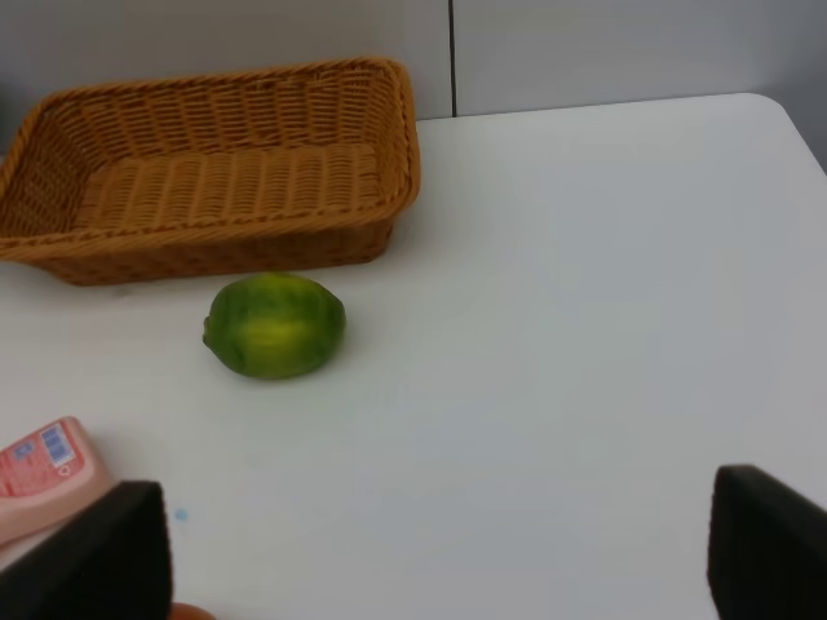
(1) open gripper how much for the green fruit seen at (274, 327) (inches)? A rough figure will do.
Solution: Roughly 3 inches.
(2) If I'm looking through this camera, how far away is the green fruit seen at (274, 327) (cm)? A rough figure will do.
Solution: Its depth is about 45 centimetres.
